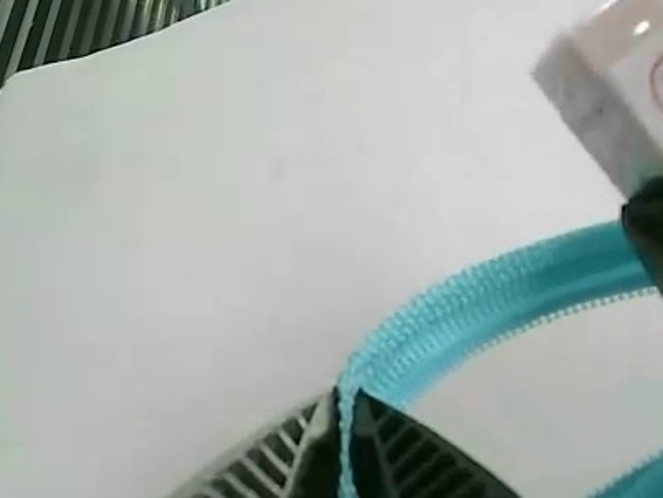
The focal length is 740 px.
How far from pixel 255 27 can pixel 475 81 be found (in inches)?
5.49

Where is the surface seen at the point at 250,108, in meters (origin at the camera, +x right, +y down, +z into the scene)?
(-0.043, -0.075, 0.402)

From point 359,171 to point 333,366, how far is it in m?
0.095

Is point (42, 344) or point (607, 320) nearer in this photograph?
point (607, 320)

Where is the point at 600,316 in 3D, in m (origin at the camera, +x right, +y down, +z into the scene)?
(0.104, 0.026, 0.280)

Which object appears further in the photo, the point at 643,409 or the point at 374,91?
the point at 374,91

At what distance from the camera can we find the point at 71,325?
0.407 m

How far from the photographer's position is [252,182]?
38.6 cm

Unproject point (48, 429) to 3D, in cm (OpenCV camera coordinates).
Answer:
(-14.3, 9.2, 39.1)

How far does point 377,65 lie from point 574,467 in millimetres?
213

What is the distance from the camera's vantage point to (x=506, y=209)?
31.9 centimetres

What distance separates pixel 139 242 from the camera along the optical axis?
40.5 centimetres

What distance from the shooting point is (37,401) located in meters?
0.400

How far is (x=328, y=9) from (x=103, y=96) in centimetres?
14.9

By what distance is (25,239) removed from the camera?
44.4cm

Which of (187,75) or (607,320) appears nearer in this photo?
(607,320)

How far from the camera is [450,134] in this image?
0.343m

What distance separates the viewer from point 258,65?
410 millimetres

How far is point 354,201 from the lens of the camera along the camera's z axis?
0.355 metres

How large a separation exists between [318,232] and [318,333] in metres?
0.050

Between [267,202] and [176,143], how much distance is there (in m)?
0.076
